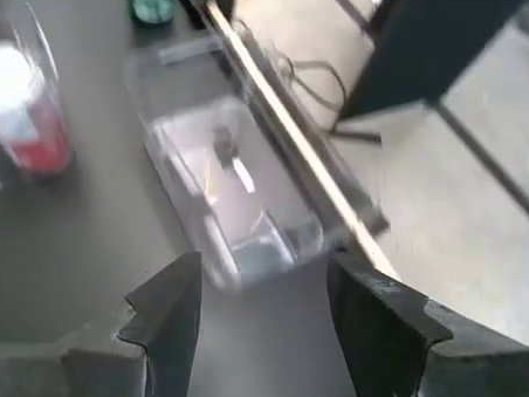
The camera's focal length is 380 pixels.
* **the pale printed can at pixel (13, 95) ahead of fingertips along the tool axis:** 24 centimetres
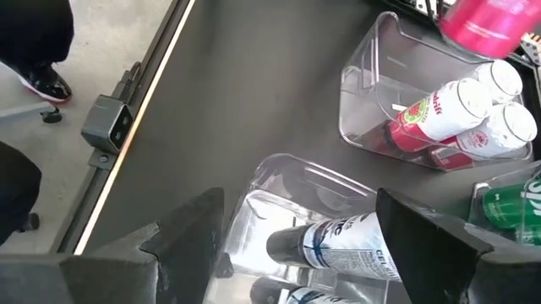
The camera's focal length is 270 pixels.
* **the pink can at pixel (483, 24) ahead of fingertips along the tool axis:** 15 centimetres
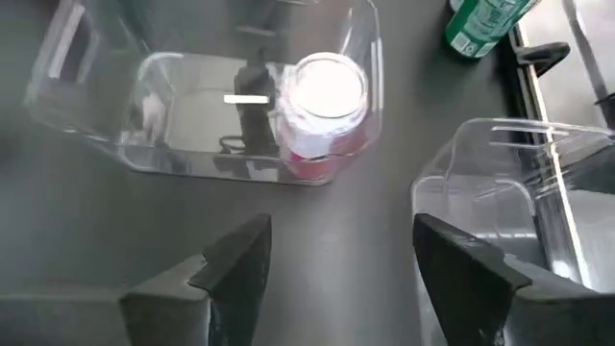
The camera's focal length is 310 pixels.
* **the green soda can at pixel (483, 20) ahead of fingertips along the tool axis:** 29 centimetres
